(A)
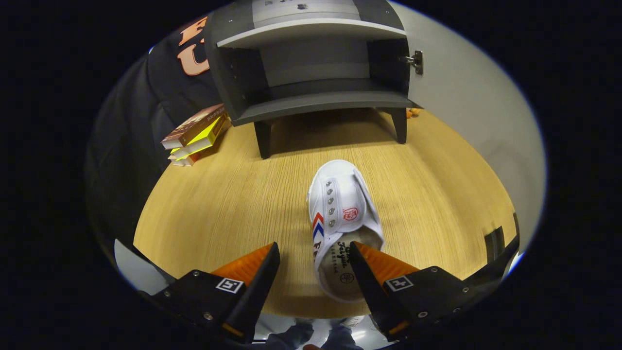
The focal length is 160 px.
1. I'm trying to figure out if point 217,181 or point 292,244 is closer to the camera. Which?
point 292,244
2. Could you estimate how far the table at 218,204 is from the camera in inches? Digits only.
10.0
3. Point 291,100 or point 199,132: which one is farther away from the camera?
point 199,132
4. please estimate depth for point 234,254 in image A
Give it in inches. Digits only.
7.4
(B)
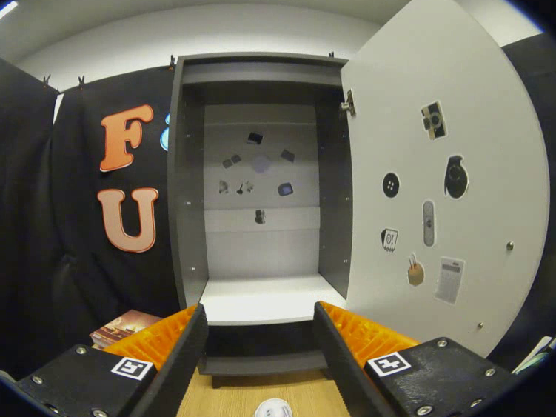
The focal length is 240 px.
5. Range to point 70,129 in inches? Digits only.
28.8
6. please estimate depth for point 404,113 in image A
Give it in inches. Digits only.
10.2
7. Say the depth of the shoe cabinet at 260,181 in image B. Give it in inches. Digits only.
28.6
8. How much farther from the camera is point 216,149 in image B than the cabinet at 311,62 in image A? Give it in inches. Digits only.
13.8
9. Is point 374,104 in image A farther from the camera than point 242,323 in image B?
no
